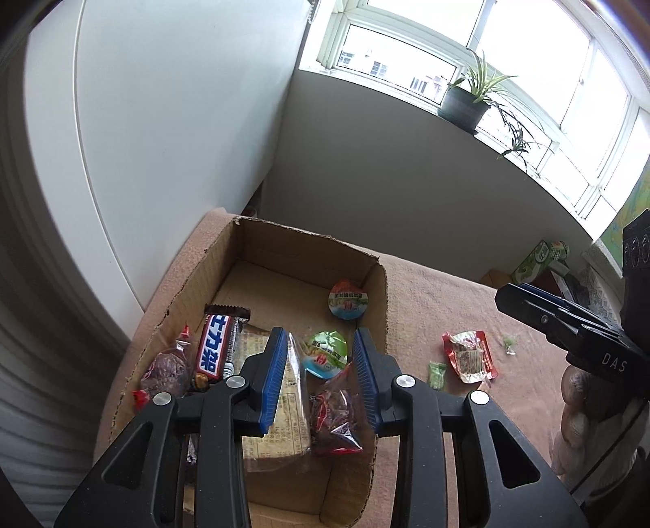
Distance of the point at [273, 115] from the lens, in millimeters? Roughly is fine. 513 mm
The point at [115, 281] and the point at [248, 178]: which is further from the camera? The point at [248, 178]
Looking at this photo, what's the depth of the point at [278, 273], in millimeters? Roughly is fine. 290 mm
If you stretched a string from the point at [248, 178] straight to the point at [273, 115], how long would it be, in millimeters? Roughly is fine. 177 mm
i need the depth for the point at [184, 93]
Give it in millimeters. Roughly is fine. 170 mm
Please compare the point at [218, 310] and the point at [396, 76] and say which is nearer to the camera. The point at [218, 310]
